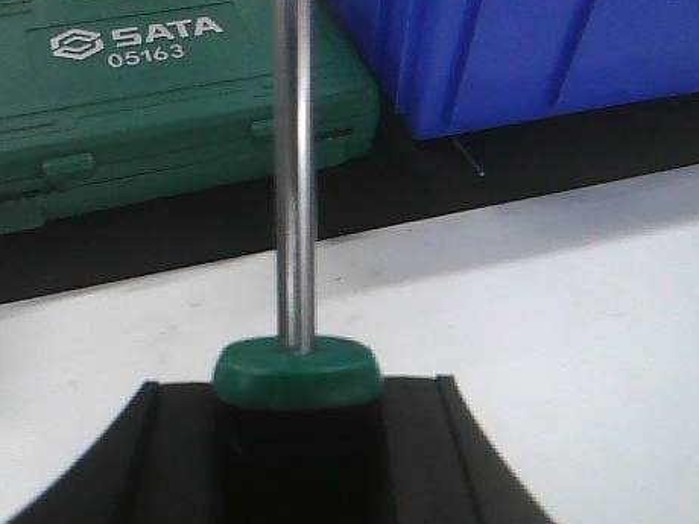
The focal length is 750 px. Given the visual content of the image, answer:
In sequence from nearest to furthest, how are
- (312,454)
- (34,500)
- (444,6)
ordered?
(34,500)
(312,454)
(444,6)

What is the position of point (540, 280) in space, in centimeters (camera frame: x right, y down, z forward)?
(15.2, 1.4, 61.4)

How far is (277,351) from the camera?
0.371 feet

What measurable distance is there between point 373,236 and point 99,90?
9.72 inches

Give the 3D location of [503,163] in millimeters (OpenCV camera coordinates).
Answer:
(134, -87, 666)

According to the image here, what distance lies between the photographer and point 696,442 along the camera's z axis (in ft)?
1.732

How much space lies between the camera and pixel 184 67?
58.2 cm

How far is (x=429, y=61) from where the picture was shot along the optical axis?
593 mm

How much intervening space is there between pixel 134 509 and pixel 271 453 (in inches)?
0.91

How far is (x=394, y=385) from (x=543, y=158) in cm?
59.8

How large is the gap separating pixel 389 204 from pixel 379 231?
0.082 ft

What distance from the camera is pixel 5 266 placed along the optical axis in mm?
549

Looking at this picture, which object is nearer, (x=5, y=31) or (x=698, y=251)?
(x=5, y=31)

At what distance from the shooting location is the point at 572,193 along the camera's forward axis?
2.250 feet

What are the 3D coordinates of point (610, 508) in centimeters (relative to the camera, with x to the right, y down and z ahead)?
(16.2, 15.4, 49.1)

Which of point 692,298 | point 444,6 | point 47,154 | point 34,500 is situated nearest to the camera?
point 34,500

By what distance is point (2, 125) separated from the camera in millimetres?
522

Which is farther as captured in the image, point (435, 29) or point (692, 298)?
point (692, 298)

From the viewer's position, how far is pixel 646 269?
631 mm

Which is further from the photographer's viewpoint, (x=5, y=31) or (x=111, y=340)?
(x=5, y=31)

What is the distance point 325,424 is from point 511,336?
0.488 meters

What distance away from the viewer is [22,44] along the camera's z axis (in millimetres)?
584

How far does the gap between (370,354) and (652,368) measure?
0.506 meters
